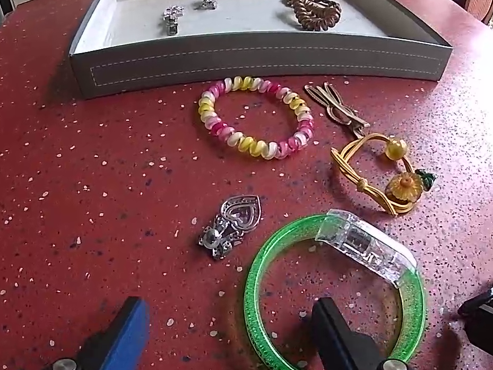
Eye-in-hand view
Question: How far is the grey tray at [121, 48] from me, looking through this camera? (Unit: cm)
Answer: 17.2 cm

Question: How much jaw opening does the silver clip at [239, 216] require? (Unit: cm)
Answer: 1.5 cm

Question: Taking depth into account, what's the distance between the silver clip at [239, 216] and the grey tray at [121, 48]? (Unit: cm)
Answer: 12.7 cm

